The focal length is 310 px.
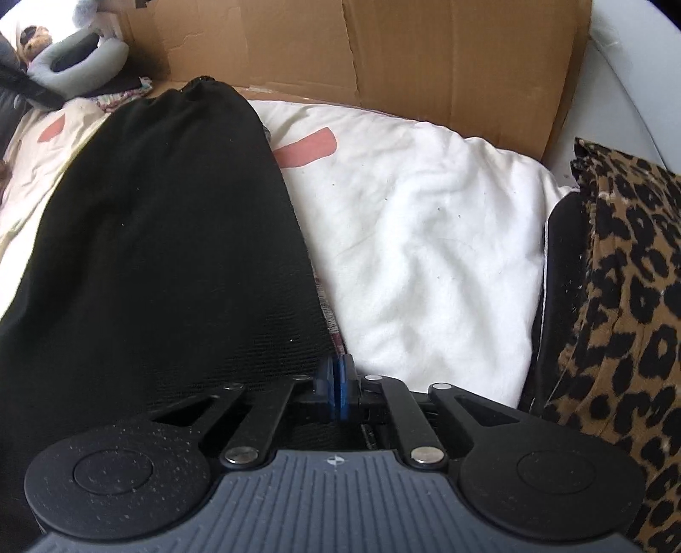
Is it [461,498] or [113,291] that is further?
[113,291]

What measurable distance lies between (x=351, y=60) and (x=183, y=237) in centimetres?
28.2

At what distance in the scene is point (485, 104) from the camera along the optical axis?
0.250 metres

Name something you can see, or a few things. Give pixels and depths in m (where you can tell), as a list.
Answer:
- leopard-print garment [630,277]
- grey neck pillow [77,55]
- patterned garment [330,315]: 0.178 m
- trousers [162,238]: 0.202 m

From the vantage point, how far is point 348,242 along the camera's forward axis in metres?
0.211

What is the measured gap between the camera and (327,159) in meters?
0.264

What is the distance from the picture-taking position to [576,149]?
0.189 meters

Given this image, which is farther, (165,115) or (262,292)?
(165,115)

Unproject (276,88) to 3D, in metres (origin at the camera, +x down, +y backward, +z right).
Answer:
(-0.301, -0.404, -0.090)

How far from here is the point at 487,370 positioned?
15.0 centimetres

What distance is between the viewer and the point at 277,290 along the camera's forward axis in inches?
6.91

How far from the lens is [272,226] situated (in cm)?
19.5

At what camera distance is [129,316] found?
0.575 feet

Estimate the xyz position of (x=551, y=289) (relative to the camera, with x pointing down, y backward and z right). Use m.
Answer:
(0.001, -0.158, 0.129)

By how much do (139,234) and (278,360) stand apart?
6.16 inches

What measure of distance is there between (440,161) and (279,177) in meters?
0.132

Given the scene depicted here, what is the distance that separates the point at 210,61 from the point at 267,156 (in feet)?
1.367

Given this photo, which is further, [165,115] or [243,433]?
[165,115]
